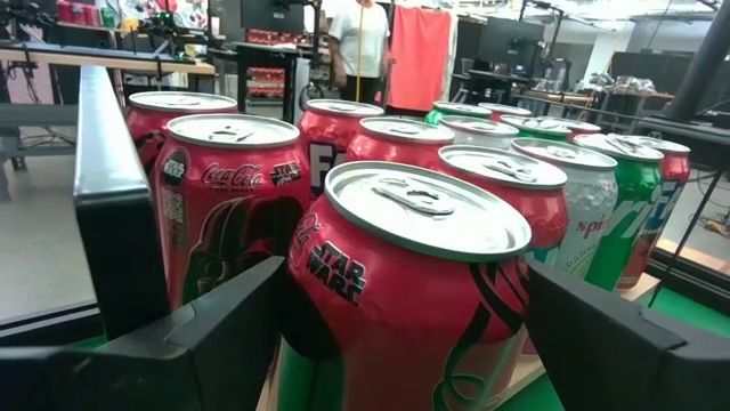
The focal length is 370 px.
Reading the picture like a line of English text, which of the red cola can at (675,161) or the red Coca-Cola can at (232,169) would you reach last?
The red cola can
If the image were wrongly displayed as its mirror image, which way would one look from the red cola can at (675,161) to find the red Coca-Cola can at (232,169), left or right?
Right
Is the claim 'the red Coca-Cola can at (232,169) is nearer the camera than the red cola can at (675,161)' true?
Yes
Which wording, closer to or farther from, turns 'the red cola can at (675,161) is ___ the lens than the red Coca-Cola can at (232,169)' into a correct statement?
Farther from
